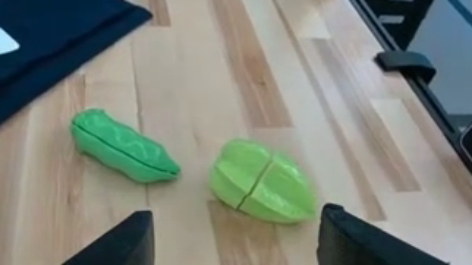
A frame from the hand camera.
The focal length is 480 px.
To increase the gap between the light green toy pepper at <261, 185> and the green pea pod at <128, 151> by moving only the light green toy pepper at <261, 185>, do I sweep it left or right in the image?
right
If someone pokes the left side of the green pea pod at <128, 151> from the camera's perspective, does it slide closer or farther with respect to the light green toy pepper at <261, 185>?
closer
